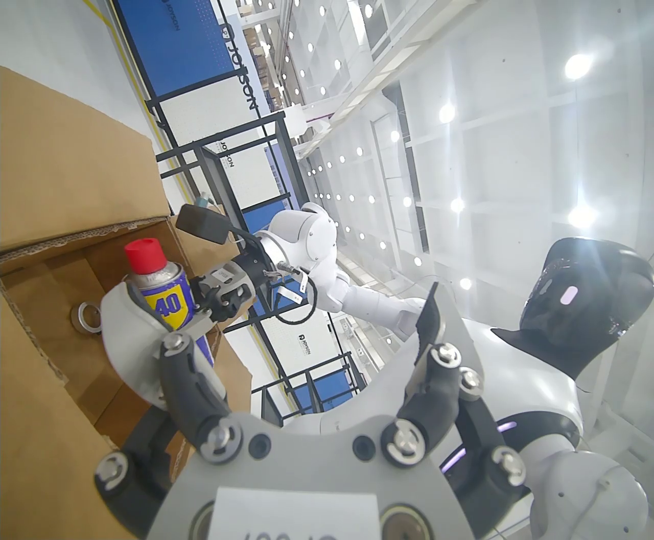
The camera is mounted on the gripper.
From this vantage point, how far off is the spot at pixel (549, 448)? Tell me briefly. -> It's about 31 centimetres away.
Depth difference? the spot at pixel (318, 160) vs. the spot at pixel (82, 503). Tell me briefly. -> Around 758 centimetres, I think.
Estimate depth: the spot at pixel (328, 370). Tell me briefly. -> The spot at pixel (328, 370) sits about 373 centimetres away.
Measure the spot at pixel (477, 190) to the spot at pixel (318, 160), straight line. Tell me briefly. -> Estimated: 479 centimetres.
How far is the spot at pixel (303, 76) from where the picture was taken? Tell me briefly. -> It's about 656 centimetres away.
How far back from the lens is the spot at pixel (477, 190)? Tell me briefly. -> The spot at pixel (477, 190) sits about 449 centimetres away.
